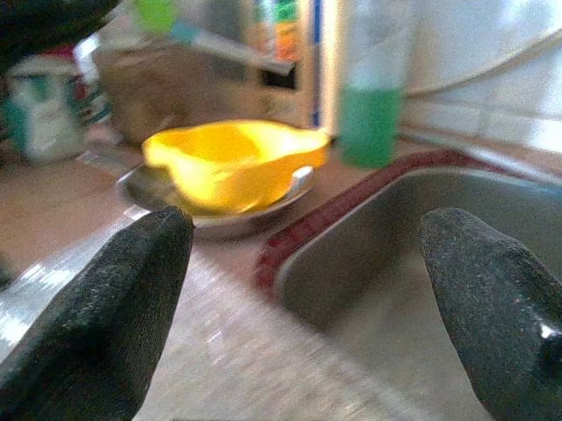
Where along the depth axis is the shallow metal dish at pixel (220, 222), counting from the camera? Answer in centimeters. I'd say 25.6 centimeters.
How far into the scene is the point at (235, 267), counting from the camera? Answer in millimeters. Maybe 242 millimeters.
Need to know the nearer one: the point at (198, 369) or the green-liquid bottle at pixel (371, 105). The point at (198, 369) is nearer the lens.
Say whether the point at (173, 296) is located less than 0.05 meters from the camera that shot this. no
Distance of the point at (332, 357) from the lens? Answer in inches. The depth is 6.1 inches.
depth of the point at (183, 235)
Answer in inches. 3.6 inches from the camera.
